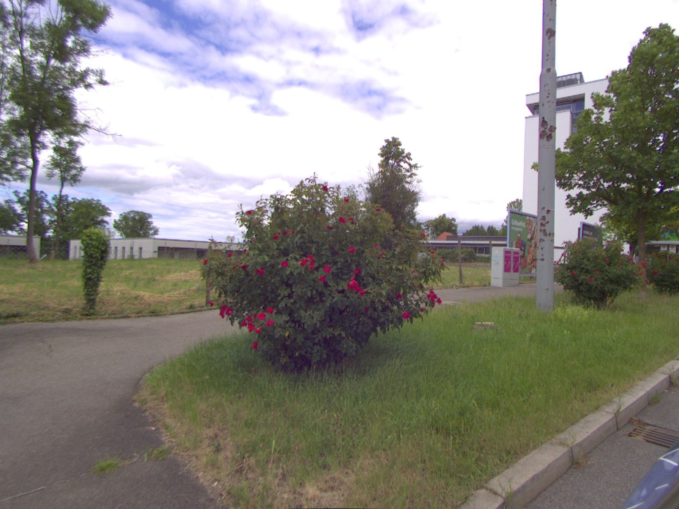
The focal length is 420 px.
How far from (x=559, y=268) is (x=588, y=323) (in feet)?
13.2

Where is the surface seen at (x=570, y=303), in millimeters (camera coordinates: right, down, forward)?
(5393, 1104, 9916)

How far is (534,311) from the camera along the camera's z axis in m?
8.07

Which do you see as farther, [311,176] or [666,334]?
[666,334]

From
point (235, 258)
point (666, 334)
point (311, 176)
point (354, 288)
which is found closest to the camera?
point (311, 176)

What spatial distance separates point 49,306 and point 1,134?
22277 mm

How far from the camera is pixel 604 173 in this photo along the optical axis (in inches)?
501

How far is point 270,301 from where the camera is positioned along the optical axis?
4440 millimetres

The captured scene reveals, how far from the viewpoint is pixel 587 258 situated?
10.4m

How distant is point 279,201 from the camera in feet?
15.3

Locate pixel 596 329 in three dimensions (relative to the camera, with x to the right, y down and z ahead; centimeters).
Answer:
(441, 123, 730)

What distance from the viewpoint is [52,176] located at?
87.7ft

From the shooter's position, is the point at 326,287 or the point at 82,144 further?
the point at 82,144

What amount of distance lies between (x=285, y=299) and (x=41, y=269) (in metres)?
16.0

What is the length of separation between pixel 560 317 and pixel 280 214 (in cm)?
604

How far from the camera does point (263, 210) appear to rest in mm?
4469

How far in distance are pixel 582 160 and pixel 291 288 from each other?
45.3ft

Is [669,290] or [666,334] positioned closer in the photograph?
[666,334]

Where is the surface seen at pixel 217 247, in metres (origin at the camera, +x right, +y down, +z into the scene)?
(-1.30, -0.07, 4.44)

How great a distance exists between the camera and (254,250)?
4480 mm

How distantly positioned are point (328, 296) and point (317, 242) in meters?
0.59

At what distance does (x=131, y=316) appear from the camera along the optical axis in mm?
8085

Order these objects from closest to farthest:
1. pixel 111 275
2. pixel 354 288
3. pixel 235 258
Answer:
pixel 354 288 → pixel 235 258 → pixel 111 275
